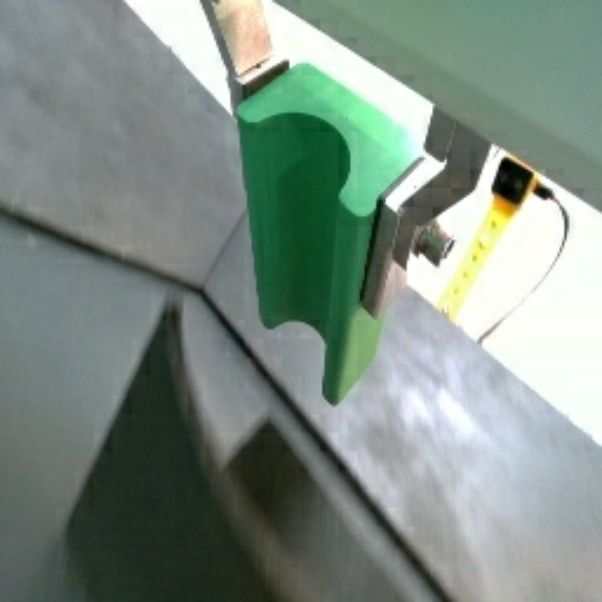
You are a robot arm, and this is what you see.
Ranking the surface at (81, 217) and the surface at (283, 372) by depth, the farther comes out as the surface at (283, 372).
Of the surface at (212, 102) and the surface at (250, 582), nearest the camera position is the surface at (250, 582).
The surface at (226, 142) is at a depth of 50cm.
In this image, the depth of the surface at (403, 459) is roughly 32cm.
